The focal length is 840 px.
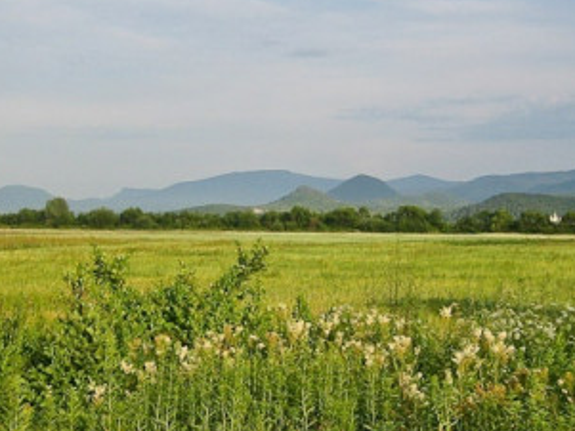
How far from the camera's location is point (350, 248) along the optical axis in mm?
57138

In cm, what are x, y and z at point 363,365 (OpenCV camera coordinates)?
(98, 191, 1075)

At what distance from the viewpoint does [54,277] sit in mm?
31611

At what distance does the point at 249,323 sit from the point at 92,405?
365cm

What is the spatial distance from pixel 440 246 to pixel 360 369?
49761 millimetres

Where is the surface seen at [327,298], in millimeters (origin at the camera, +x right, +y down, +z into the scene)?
(1006, 2082, 21114)

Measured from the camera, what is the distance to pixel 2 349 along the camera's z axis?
384 inches

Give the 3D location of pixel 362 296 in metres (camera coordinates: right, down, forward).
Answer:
(1.90, 2.07, 21.46)

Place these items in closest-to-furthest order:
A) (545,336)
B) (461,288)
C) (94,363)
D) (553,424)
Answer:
(553,424) < (94,363) < (545,336) < (461,288)

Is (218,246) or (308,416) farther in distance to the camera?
(218,246)

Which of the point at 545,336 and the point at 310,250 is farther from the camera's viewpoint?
the point at 310,250

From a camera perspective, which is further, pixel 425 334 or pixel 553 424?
pixel 425 334

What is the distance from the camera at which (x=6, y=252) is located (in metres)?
51.5

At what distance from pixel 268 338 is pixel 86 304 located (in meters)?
2.41

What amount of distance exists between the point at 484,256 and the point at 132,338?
3675cm

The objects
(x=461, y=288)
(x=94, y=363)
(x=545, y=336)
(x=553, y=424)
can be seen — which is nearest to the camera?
(x=553, y=424)

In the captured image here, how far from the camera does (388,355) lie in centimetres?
1070

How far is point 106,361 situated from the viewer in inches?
388

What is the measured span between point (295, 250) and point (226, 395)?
47.1 metres

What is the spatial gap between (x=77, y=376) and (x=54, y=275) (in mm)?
23279

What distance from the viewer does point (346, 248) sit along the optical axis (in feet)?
188

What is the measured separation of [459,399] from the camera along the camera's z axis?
9094 millimetres

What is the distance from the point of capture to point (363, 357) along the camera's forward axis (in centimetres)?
1080
